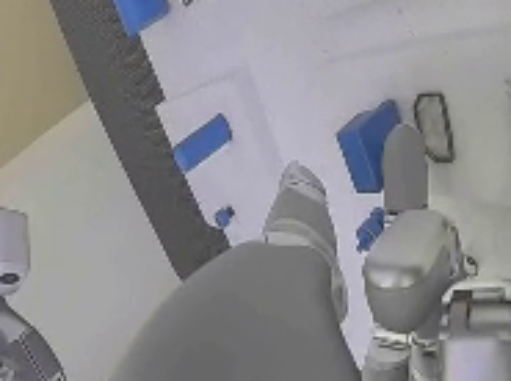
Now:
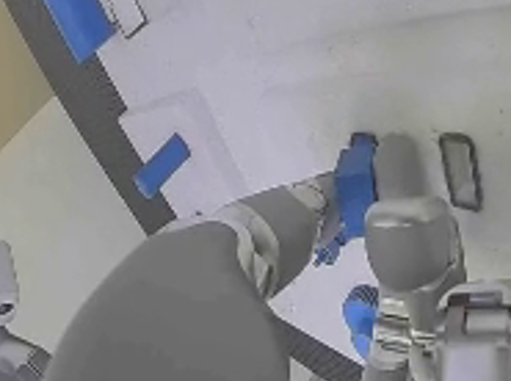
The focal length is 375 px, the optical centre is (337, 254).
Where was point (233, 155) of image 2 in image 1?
[274, 132]
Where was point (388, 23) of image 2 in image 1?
out of view
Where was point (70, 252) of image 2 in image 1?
[83, 260]
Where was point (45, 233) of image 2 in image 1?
[61, 236]
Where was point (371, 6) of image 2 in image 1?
out of view
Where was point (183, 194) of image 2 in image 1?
[216, 186]
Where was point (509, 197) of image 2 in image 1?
out of view
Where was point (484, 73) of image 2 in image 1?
out of view
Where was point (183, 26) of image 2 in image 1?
out of view
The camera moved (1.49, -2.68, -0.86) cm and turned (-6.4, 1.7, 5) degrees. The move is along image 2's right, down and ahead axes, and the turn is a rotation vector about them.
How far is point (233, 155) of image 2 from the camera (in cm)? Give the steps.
Same point in image 1: (274, 132)
Lens distortion: too large to triangulate
Depth by eye ≈ 21.2 cm
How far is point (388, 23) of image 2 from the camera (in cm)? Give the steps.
Same point in image 1: out of view, so can't triangulate
Depth by eye ≈ 9.4 cm
